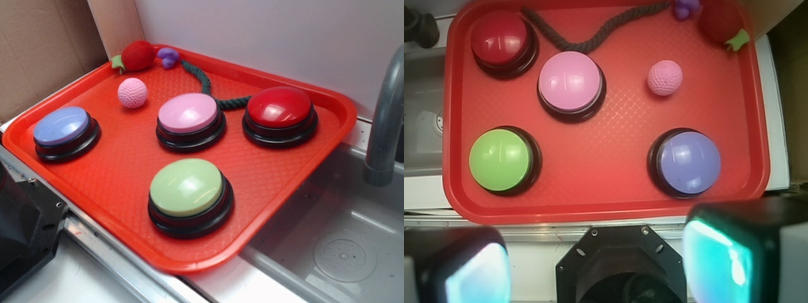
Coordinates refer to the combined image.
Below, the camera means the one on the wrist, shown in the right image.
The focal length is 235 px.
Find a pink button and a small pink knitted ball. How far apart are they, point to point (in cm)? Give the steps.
Pink button: at (569, 82), depth ≈ 28.5 cm
Small pink knitted ball: at (664, 78), depth ≈ 29.8 cm
Gap in the image plane ≈ 12.1 cm
Depth gap = 29.8 - 28.5 = 1.3 cm
Straight-line distance = √(gap in the image plane² + depth gap²) = √(12.1² + 1.3²) = 12.2 cm
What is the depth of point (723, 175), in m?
0.313
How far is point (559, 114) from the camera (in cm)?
30.0
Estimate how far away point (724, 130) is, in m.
0.318
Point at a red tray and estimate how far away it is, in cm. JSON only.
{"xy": [610, 190], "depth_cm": 31.0}
